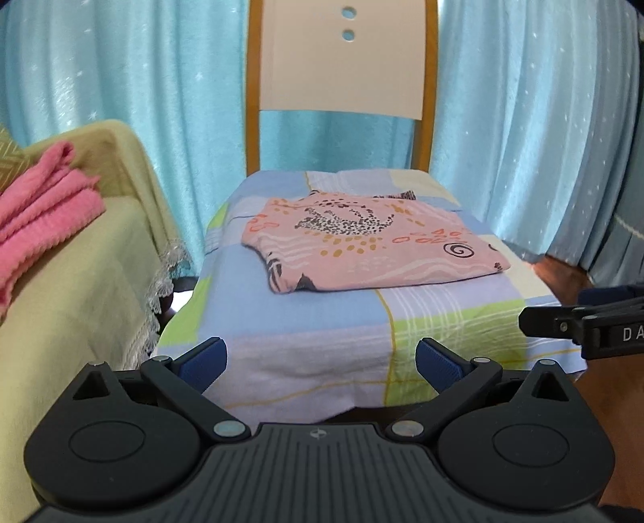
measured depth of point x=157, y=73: 54.4 cm
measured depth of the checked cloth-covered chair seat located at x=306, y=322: 27.8 cm
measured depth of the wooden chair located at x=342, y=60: 50.6 cm
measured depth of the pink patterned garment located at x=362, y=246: 35.4 cm
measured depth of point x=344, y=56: 50.2 cm
